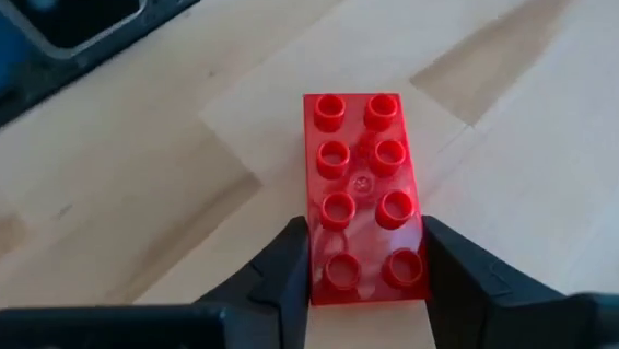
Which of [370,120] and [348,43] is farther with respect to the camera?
[348,43]

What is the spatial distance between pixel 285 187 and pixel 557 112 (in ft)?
0.344

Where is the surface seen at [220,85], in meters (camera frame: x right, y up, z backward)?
(-0.035, 0.035, -0.142)

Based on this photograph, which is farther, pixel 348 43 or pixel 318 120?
pixel 348 43

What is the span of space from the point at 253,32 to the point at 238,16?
0.012 m

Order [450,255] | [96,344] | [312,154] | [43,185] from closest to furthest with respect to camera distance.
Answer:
[96,344] → [450,255] → [312,154] → [43,185]

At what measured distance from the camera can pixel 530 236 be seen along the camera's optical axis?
10.9 centimetres

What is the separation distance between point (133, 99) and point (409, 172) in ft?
0.363

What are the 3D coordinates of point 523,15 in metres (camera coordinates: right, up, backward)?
(0.093, 0.069, -0.148)

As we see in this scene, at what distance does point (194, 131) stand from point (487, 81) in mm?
114

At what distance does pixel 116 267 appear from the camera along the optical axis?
0.379 ft

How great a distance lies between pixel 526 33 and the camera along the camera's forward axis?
0.472 feet

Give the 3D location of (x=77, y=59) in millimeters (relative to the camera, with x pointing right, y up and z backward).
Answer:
(-97, 48, -152)

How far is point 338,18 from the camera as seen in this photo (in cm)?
15.3

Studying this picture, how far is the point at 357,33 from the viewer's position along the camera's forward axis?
0.488 ft

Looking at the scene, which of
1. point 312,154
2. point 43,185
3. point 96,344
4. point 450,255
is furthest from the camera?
point 43,185

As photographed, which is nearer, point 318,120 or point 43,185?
point 318,120

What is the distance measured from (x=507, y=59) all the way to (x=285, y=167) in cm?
10.0

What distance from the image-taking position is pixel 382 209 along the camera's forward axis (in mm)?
88

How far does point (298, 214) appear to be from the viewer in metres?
0.118

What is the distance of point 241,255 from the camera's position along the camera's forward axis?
11.4cm

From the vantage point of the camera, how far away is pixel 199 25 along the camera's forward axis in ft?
0.512

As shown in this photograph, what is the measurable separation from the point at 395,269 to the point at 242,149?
7.1cm
